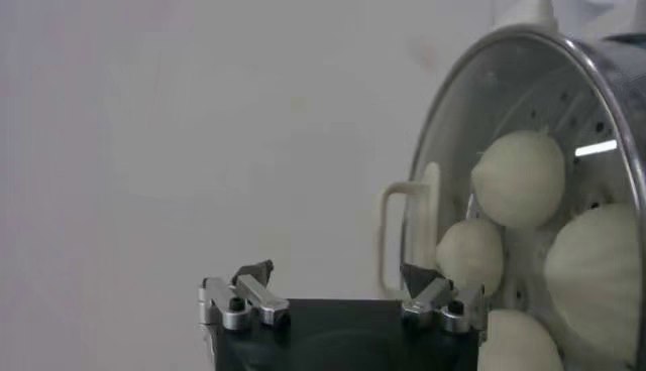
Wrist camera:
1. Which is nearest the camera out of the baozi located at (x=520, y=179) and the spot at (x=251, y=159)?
the baozi located at (x=520, y=179)
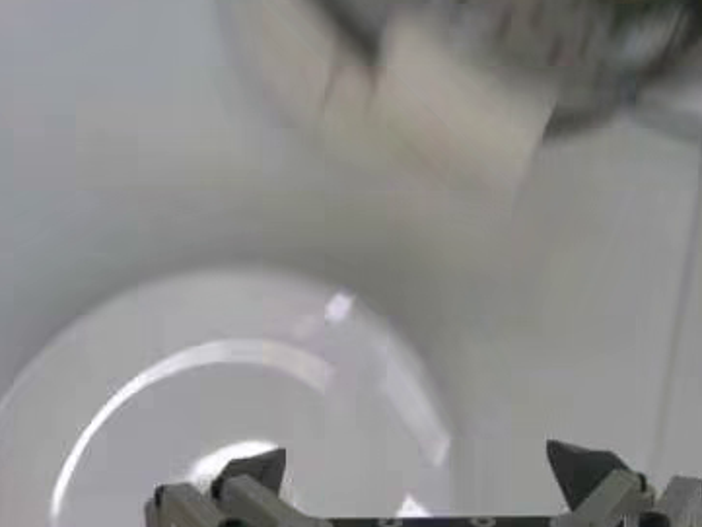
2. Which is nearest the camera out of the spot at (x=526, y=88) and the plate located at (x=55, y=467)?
the spot at (x=526, y=88)
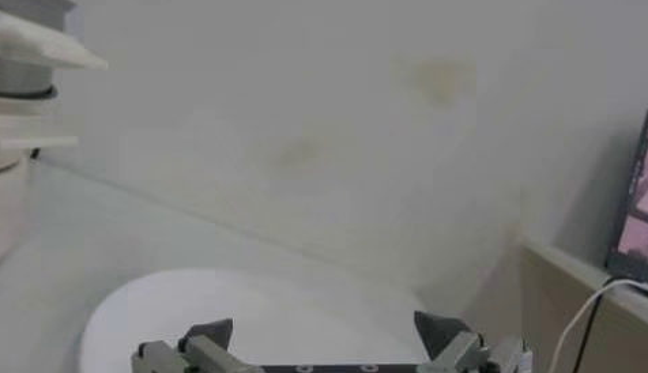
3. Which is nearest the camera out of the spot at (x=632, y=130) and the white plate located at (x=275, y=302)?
the white plate located at (x=275, y=302)
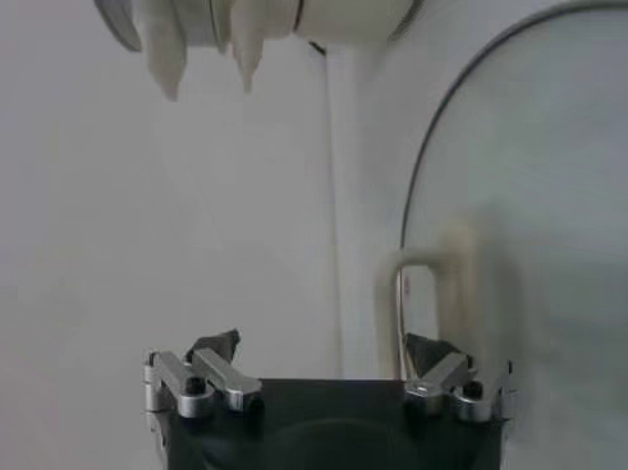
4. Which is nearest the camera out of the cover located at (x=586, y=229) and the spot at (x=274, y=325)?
the cover located at (x=586, y=229)
